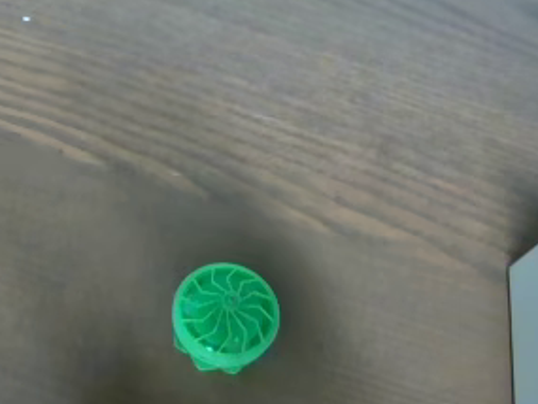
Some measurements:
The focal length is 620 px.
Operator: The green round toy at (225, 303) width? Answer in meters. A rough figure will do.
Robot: 0.05 m wide.
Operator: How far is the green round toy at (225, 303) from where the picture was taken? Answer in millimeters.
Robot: 295 mm, roughly.
